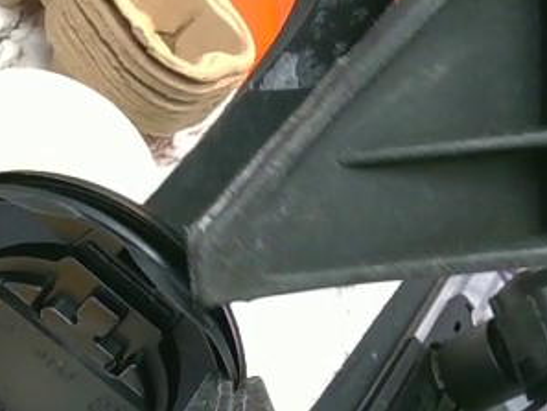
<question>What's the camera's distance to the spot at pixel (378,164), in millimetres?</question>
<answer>139mm, roughly.</answer>
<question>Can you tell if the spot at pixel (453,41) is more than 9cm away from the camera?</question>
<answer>Yep</answer>
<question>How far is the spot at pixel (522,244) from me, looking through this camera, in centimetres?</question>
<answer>Close to 14.5cm.</answer>
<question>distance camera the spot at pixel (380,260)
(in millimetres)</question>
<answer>It's roughly 140mm from the lens.</answer>
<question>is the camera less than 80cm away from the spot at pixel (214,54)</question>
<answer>Yep</answer>
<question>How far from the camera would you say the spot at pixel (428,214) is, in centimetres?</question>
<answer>14.3cm from the camera.</answer>
